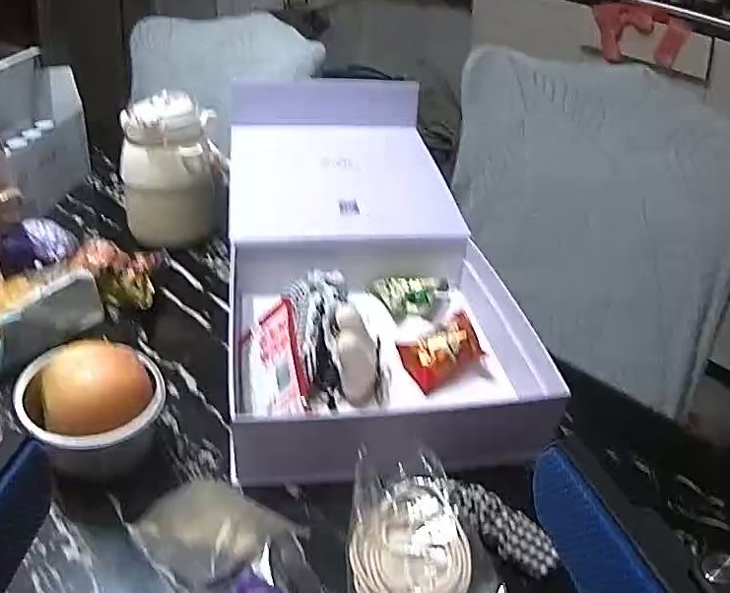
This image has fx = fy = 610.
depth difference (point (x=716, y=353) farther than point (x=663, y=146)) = 94.7 cm
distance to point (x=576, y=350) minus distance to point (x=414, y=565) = 40.1 cm
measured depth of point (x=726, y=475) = 39.5 cm
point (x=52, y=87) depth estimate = 71.0 cm
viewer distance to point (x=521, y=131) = 73.9 cm
